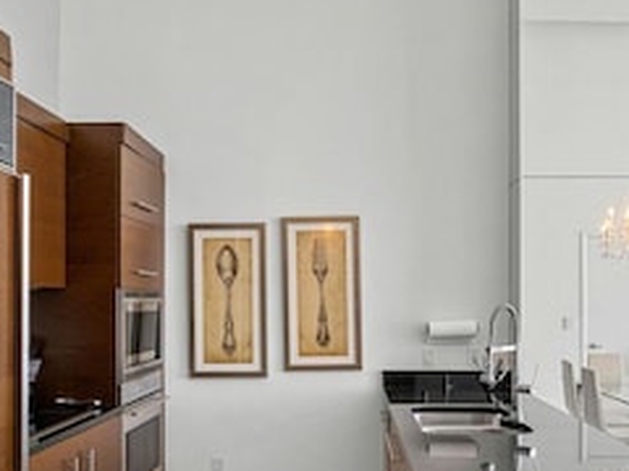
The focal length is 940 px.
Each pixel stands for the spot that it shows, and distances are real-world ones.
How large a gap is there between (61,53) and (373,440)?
294 cm

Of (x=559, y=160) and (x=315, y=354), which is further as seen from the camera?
(x=559, y=160)

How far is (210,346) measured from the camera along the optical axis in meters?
5.56

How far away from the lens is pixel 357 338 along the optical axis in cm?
552

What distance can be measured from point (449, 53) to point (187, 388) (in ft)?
8.22

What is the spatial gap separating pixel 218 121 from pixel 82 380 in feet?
6.14

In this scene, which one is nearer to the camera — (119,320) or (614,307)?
(119,320)

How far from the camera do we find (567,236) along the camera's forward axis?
6.46m

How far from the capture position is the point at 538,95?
290 inches

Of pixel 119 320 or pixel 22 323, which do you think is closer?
pixel 22 323

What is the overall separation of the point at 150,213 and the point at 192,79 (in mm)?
955

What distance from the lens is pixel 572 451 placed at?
3020 mm

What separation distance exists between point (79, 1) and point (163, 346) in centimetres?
211

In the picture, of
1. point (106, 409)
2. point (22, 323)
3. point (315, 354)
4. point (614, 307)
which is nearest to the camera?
point (22, 323)

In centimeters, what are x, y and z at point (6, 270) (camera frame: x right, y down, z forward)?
(-95, 11, 293)

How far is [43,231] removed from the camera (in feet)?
13.9

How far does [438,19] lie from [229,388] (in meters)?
2.50

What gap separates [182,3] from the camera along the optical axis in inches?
226

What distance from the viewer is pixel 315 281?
5.55m

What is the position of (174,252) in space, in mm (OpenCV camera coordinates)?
(-828, 110, 5624)

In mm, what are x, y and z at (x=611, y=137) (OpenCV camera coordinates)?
(2285, -743, 7273)

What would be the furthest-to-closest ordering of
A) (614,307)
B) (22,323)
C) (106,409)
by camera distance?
(614,307) → (106,409) → (22,323)

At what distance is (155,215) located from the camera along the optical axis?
17.5 ft
